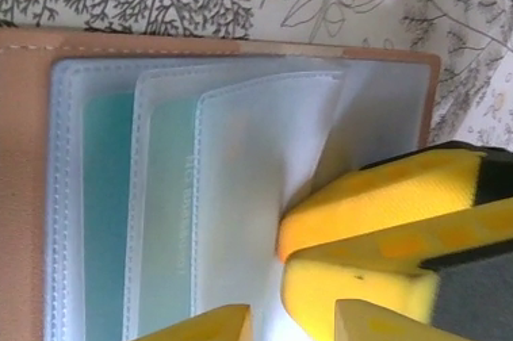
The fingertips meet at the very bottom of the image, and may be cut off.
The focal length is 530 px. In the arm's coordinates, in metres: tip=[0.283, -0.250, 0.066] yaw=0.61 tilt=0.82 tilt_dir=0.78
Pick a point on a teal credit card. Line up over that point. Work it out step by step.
Teal credit card: pixel (167, 229)
Going straight down, the gripper lands at: (153, 241)
Gap right in the image ≈ 0.004 m
Gap up in the image ≈ 0.002 m
Image right, in the arm's axes = (cos(yaw), sin(yaw)) = (cos(0.61), sin(0.61)) = (0.820, 0.573)
Image up, in the arm's axes = (-sin(yaw), cos(yaw)) = (-0.573, 0.820)
Move = gap right × image right + gap up × image up = 0.004 × (0.820, 0.573) + 0.002 × (-0.573, 0.820) = (0.002, 0.004) m
Goal = tip + move = (0.283, -0.250) + (0.002, 0.004) = (0.285, -0.246) m
Distance to move = √(0.002² + 0.004²) = 0.004 m
Lined up before the move (within 0.02 m)? 0.004 < 0.02, so yes
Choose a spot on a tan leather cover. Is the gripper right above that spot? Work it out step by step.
Tan leather cover: pixel (11, 62)
Going straight down, the gripper lands at: (153, 241)
Gap right in the image ≈ -0.023 m
Gap up in the image ≈ 0.046 m
Image right, in the arm's axes = (cos(yaw), sin(yaw)) = (cos(0.61), sin(0.61)) = (0.820, 0.573)
Image up, in the arm's axes = (-sin(yaw), cos(yaw)) = (-0.573, 0.820)
Move = gap right × image right + gap up × image up = -0.023 × (0.820, 0.573) + 0.046 × (-0.573, 0.820) = (-0.045, 0.025) m
Goal = tip + move = (0.283, -0.250) + (-0.045, 0.025) = (0.238, -0.225) m
Distance to move = √((-0.045)² + 0.025²) = 0.051 m
Lined up (within 0.02 m)? 0.051 ≥ 0.02, so no
